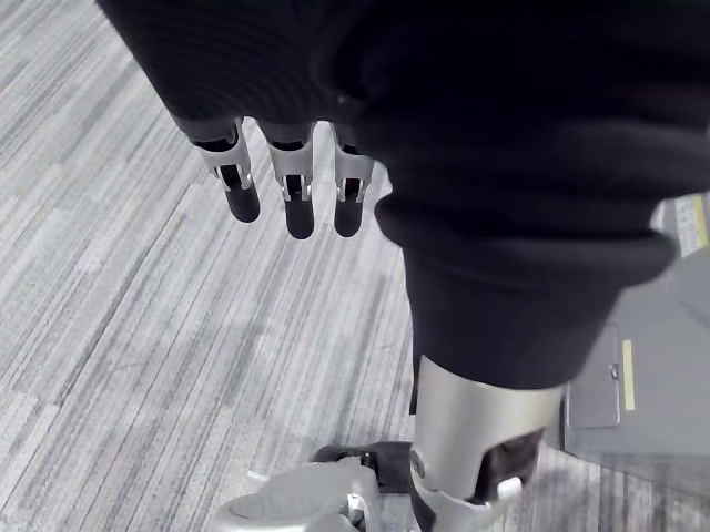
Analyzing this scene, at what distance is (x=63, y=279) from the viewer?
0.578 meters

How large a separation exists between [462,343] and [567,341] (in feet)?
0.090

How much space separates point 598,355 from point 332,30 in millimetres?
644

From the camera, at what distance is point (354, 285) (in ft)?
2.000

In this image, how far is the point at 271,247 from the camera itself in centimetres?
63.1

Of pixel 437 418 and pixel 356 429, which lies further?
pixel 356 429

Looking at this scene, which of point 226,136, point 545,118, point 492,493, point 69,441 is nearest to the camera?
point 545,118

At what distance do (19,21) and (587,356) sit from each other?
139.8cm

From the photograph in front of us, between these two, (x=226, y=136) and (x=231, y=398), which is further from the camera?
(x=231, y=398)

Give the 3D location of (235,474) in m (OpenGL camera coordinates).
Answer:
(-0.183, -0.281, -0.481)

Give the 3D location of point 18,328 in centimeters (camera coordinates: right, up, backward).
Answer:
(-56.0, -8.1, -53.9)

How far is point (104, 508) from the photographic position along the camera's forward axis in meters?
0.456

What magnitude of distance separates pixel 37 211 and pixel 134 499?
552 mm

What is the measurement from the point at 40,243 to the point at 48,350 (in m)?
0.211

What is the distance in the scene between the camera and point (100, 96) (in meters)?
0.751

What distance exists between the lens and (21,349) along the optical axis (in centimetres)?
52.6

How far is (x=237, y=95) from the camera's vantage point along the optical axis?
0.064 m

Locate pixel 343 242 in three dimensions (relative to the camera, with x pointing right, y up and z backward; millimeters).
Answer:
(-40, 69, -644)

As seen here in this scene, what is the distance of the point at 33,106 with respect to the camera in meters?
0.731

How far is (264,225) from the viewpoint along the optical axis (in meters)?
0.649

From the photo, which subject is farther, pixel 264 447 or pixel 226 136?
pixel 264 447

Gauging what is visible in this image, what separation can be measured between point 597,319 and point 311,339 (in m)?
0.509

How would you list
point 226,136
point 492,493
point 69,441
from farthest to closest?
point 69,441 > point 492,493 > point 226,136
